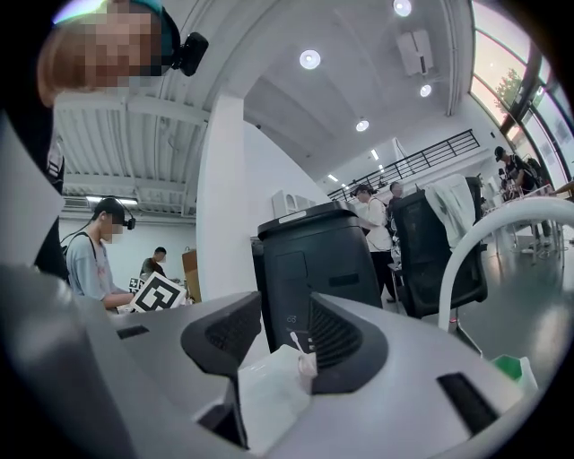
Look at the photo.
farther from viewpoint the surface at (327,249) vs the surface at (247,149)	The surface at (247,149).
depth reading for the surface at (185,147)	5.1 feet.
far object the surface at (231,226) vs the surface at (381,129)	The surface at (381,129).
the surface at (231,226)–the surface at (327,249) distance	1.5 feet.
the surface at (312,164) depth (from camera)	20.0 feet.
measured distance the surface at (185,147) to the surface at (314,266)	7.7 feet.
